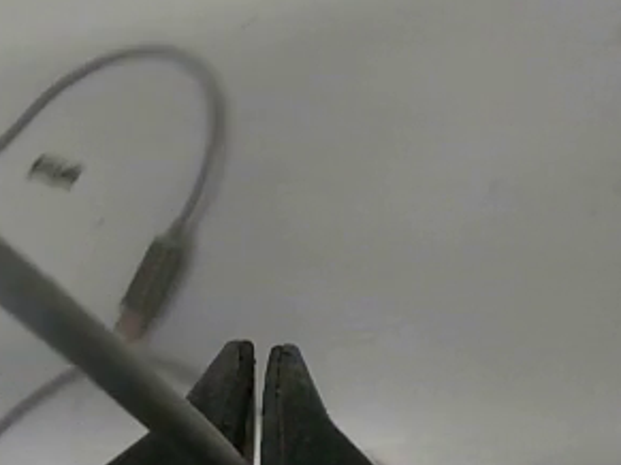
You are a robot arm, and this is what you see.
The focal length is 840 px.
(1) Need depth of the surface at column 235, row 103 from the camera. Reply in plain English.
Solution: The camera is 38.3 centimetres from the surface at column 235, row 103.
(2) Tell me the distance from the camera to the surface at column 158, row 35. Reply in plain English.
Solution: Depth: 40.8 centimetres.
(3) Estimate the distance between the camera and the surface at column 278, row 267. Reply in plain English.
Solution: I'd estimate 35.1 centimetres.
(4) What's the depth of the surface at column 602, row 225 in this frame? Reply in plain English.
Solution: I'd say 32.0 centimetres.
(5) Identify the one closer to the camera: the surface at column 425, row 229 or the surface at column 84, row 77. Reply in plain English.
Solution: It's the surface at column 425, row 229.
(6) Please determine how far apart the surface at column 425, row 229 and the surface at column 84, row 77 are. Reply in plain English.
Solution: About 18.9 centimetres.
